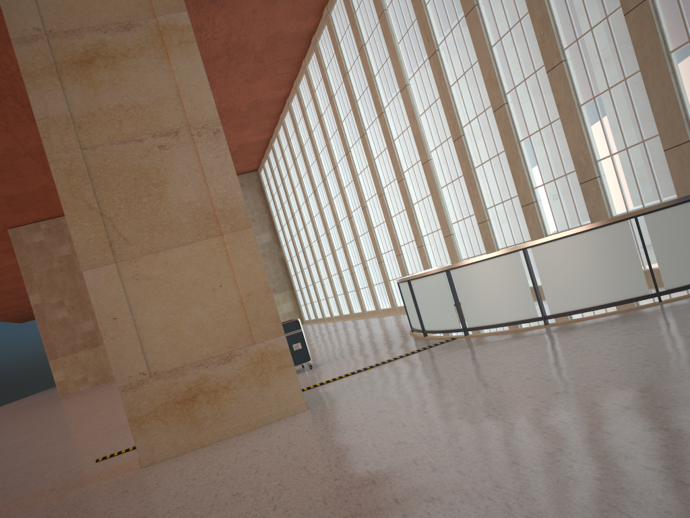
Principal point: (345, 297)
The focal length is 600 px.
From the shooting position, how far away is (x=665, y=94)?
47.0ft

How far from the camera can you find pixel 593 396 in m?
6.56

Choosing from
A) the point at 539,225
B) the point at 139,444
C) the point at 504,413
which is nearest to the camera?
the point at 504,413

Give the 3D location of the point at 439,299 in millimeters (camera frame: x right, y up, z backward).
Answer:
(2385, -25, -15023)

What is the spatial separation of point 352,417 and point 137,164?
5.80 m

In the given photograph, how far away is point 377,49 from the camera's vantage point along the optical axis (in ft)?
94.4

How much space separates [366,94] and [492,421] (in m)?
27.8

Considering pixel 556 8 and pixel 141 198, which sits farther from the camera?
pixel 556 8

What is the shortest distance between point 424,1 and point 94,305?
19.3 metres

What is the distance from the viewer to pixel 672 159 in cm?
1468

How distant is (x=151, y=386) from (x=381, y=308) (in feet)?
97.7

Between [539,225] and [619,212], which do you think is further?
[539,225]

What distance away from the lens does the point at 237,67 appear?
3756 centimetres

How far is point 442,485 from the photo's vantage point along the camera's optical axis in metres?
5.31

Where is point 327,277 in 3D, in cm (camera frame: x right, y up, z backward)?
(-146, 174, -5051)

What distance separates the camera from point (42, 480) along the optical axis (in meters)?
12.1

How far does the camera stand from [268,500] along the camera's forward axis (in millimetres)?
6388

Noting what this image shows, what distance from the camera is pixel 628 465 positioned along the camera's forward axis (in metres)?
4.57

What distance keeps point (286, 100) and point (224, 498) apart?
43.2 meters

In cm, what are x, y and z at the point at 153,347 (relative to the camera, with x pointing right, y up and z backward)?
(-334, -87, -1044)

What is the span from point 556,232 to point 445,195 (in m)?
7.56

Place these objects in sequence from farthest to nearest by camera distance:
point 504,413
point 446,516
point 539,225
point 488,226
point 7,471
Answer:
point 488,226 > point 539,225 > point 7,471 > point 504,413 > point 446,516

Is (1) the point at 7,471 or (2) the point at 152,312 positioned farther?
(1) the point at 7,471
